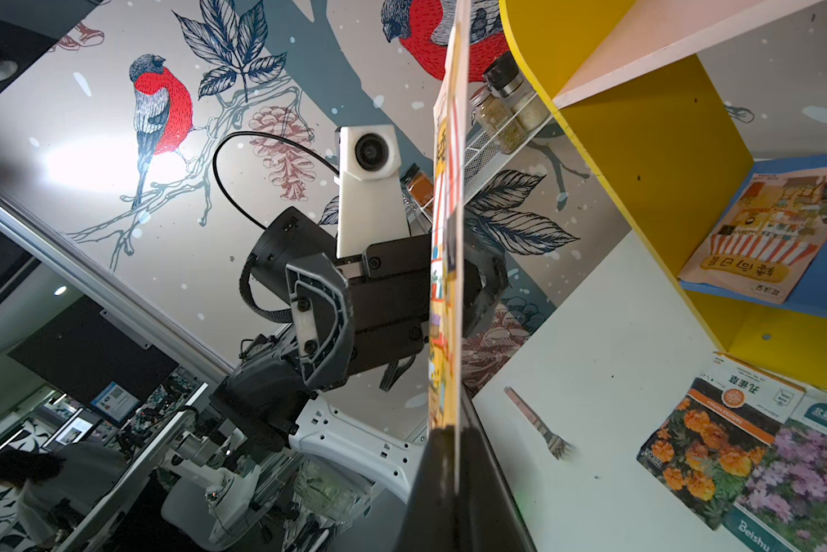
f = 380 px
Looking through the camera, the marigold packet near (709,443) is about 44.8 cm away.
The physical length of the marigold packet near (709,443) comes to roughly 17.3 cm.
